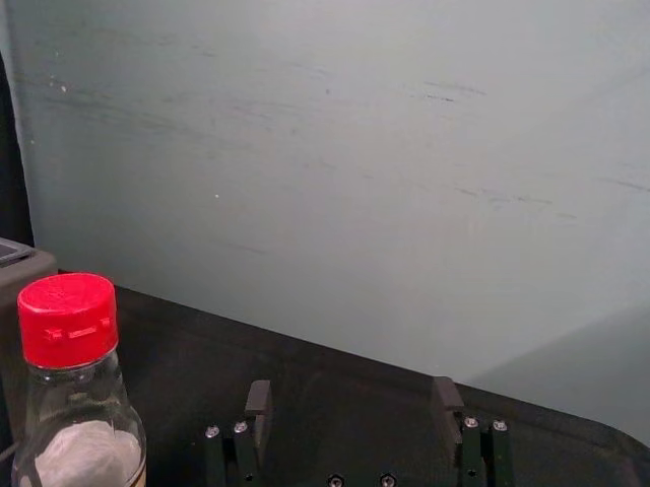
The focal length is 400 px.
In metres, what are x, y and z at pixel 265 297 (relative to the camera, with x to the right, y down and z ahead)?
(-0.115, 0.105, 0.786)

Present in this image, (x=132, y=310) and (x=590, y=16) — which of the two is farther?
(x=590, y=16)

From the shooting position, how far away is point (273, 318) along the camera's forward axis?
0.797 meters

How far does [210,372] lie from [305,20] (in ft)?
1.709

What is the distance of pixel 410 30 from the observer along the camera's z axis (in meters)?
0.574

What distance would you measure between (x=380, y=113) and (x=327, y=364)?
0.404 metres

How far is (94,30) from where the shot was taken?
2.255 feet

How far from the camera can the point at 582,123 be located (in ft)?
1.839

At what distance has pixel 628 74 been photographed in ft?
1.741

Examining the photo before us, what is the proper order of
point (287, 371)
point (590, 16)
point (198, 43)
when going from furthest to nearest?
point (198, 43) > point (590, 16) > point (287, 371)

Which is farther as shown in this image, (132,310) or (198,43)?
(198,43)

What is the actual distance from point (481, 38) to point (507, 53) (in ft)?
0.136

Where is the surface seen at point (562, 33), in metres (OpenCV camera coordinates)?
(0.320, -0.284, 0.533)

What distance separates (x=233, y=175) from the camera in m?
0.716

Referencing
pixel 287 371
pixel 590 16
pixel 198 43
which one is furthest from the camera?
pixel 198 43

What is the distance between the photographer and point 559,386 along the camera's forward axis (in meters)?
0.699

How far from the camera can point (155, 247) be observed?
2.652ft

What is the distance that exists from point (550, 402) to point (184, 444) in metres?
0.673

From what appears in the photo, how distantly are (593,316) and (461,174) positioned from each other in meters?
0.320

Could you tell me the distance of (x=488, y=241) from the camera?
64.7cm

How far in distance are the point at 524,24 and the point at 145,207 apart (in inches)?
27.83

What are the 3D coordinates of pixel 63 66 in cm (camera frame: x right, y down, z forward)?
(-47.7, -32.6, 72.5)

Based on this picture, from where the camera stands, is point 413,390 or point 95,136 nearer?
point 413,390
